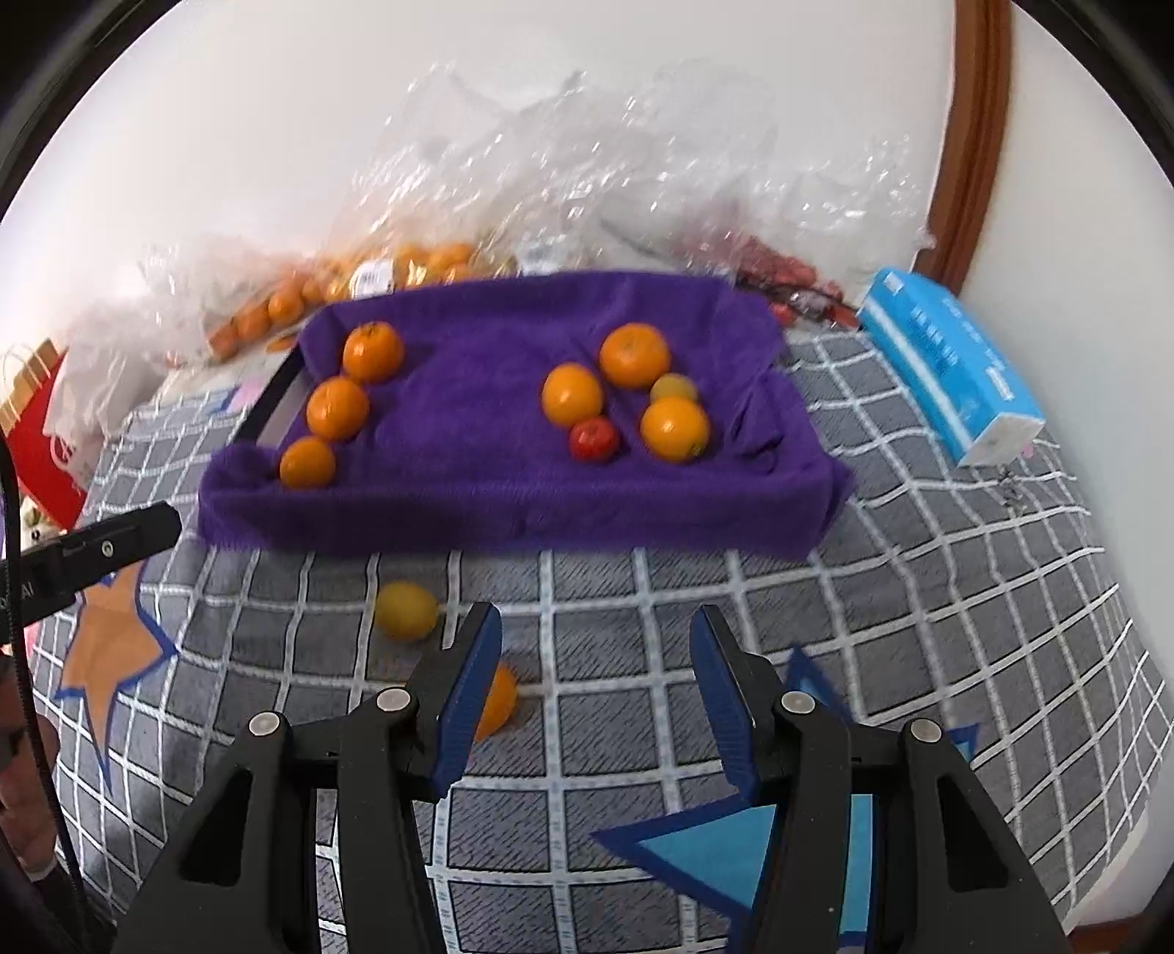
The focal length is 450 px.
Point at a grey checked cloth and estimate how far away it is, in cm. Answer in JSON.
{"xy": [952, 604], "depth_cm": 17.2}
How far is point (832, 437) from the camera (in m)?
0.25
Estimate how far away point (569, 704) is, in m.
0.16
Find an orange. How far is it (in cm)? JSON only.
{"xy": [633, 356], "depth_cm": 24.9}
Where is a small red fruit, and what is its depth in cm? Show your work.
Pixel: (593, 439)
Endpoints: (569, 447), (619, 434)
Size in pixels = √((619 - 569)² + (447 - 434)²) = 52 px
Real size ≈ 2.5 cm
Depth = focal length · real size / size in pixels = 450 · 2.5 / 52 = 21.6 cm
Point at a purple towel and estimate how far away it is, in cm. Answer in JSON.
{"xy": [458, 461], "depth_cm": 23.6}
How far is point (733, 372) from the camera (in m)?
0.26
